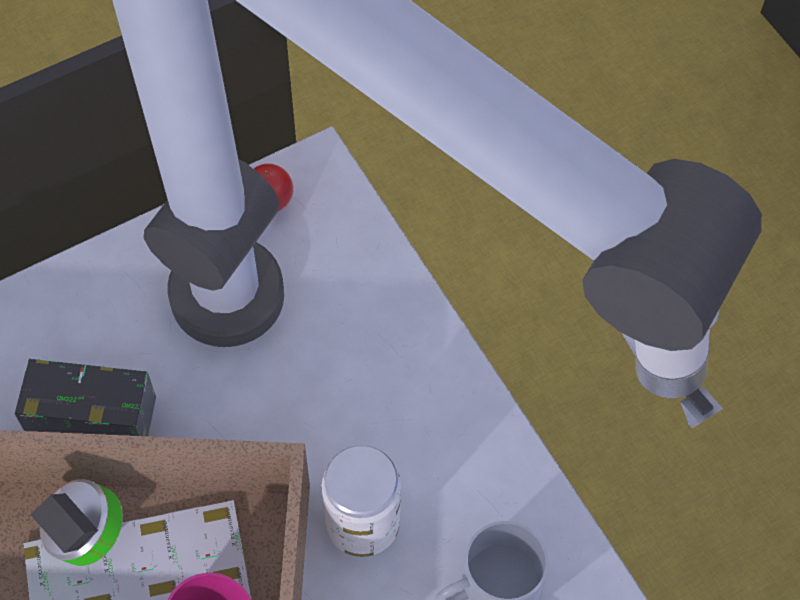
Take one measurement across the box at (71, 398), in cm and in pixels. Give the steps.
Actual span ≈ 14.3 cm
Edge pixels: (20, 393), (153, 408)
Apparent span = √((153 − 20)² + (408 − 393)²) = 134 px
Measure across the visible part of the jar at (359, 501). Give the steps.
Actual span ≈ 7.7 cm
Edge pixels: (323, 501), (400, 501)
Apparent span = 400 − 323 = 77 px
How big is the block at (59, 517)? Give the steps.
Actual span ≈ 5.8 cm
Edge pixels: (45, 501), (83, 544)
Apparent span = √((83 − 45)² + (544 − 501)²) = 57 px
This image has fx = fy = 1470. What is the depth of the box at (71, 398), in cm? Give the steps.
Distance from the camera = focal length × actual span / apparent span = 1470 × 14.3 / 134 = 156.9 cm
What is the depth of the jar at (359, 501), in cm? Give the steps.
Distance from the camera = focal length × actual span / apparent span = 1470 × 7.7 / 77 = 147.0 cm
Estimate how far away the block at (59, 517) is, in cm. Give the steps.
Distance from the camera = focal length × actual span / apparent span = 1470 × 5.8 / 57 = 149.6 cm
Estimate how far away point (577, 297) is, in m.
2.749
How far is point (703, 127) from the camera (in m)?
2.931
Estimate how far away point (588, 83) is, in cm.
297.9
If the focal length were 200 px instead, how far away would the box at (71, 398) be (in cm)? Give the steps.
Distance from the camera = focal length × actual span / apparent span = 200 × 14.3 / 134 = 21.3 cm
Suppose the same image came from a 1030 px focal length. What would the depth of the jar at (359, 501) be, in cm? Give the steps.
Distance from the camera = focal length × actual span / apparent span = 1030 × 7.7 / 77 = 103.0 cm
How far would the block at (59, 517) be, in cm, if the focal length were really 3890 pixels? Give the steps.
Distance from the camera = focal length × actual span / apparent span = 3890 × 5.8 / 57 = 395.8 cm
